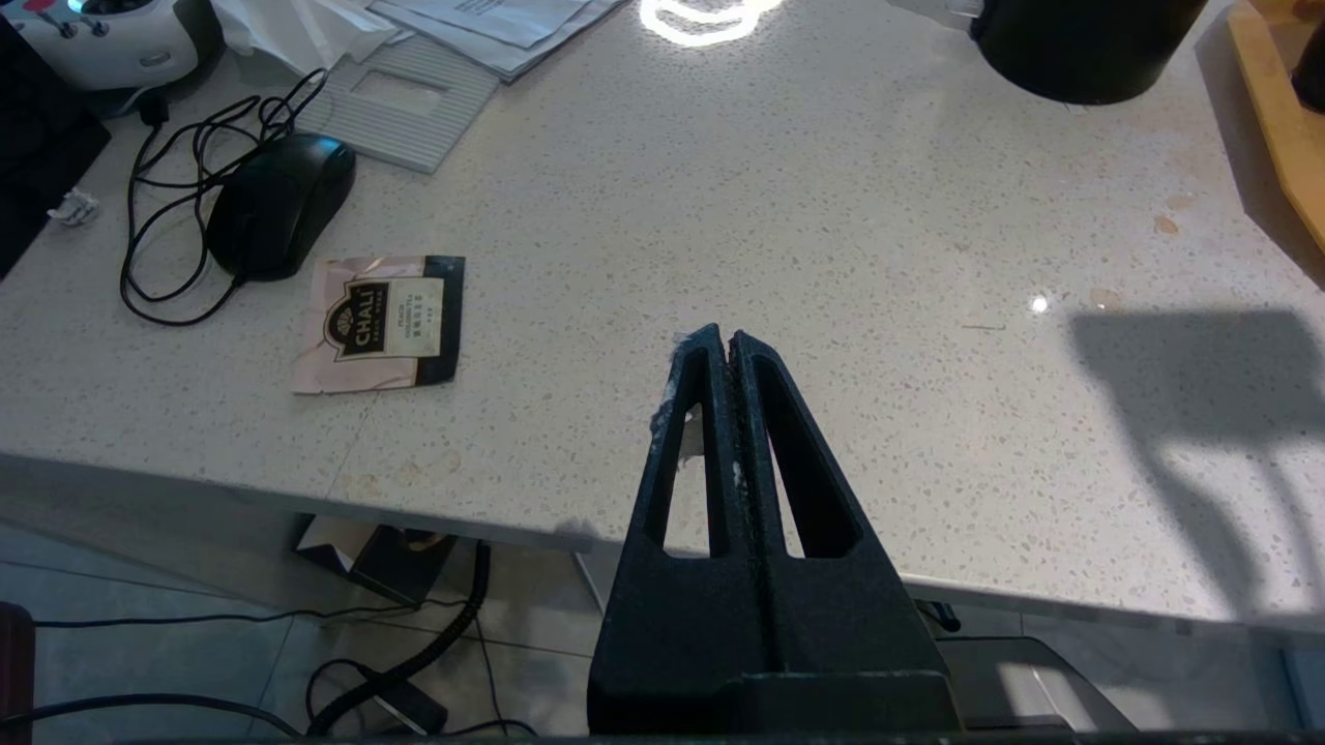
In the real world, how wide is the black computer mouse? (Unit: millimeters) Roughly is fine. 64
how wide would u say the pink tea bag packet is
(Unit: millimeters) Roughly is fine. 90
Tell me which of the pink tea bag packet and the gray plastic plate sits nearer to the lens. pink tea bag packet
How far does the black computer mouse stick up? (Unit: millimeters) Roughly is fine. 28
